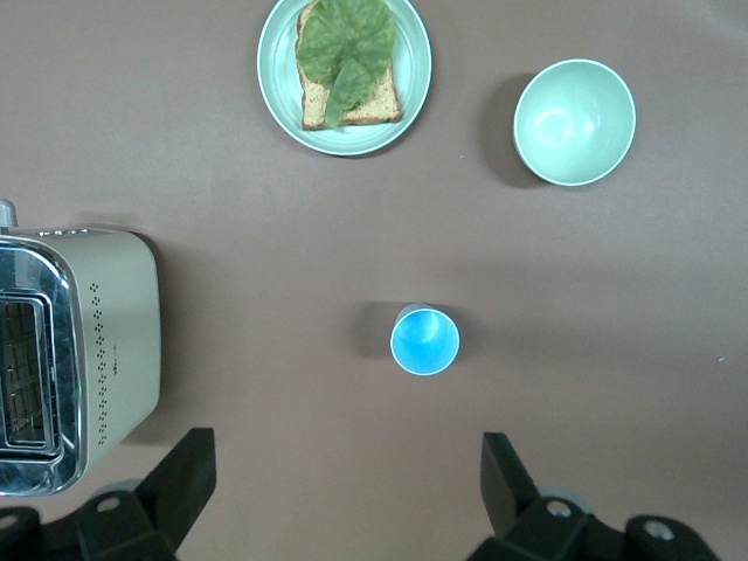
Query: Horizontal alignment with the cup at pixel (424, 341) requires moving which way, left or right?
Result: The cup at pixel (424, 341)? right.
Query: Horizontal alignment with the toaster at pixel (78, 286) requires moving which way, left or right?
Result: The toaster at pixel (78, 286)? left.
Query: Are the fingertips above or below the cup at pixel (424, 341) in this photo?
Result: The fingertips appear below the cup at pixel (424, 341) in the photo.
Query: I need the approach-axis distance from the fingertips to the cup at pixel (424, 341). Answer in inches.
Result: 16.5 inches along the approach axis.
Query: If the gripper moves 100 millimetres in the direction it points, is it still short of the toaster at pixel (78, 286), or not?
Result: Yes
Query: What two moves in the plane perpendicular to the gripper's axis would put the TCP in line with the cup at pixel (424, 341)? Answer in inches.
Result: It's 2.8 inches right and 1.9 inches down.
